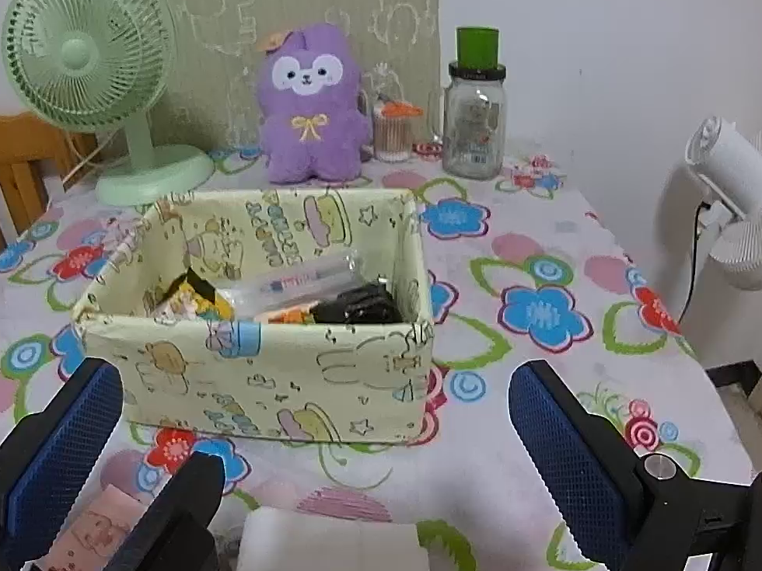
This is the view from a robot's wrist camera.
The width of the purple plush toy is 123 millimetres.
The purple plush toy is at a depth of 574 millimetres.
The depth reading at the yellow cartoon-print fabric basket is 241 millimetres.
